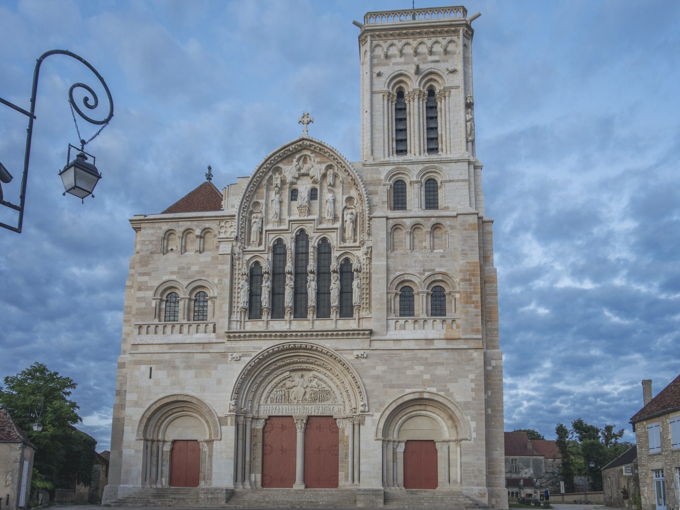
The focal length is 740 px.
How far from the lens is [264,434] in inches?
1239

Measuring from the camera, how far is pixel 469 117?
34.0 meters

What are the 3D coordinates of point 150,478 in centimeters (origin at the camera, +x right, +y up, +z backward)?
(-799, -944, -3109)

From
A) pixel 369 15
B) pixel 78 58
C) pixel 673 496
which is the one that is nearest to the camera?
pixel 78 58

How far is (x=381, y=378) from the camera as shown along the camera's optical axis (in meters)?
30.5

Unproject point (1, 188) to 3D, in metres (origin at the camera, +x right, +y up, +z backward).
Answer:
(-4.40, 0.86, -9.54)

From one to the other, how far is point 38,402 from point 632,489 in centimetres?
2971

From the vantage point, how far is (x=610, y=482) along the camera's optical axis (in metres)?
44.2

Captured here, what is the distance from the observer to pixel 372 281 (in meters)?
31.8

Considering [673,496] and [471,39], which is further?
[471,39]

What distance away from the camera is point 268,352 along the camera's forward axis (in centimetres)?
3142

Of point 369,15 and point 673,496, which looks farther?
point 369,15

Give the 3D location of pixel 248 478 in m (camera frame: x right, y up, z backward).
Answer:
(-3.82, -9.35, -30.78)

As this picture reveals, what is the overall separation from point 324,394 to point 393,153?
11.5 m

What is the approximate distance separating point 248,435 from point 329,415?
350cm

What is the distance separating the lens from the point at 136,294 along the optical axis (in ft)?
109

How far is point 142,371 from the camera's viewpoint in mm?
31839

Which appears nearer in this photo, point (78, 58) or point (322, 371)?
point (78, 58)

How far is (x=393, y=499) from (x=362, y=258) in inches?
398

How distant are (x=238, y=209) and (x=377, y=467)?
42.2 ft

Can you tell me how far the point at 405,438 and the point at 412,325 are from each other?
183 inches

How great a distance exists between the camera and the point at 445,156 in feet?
110

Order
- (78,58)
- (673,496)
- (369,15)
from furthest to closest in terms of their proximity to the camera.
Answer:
1. (369,15)
2. (673,496)
3. (78,58)
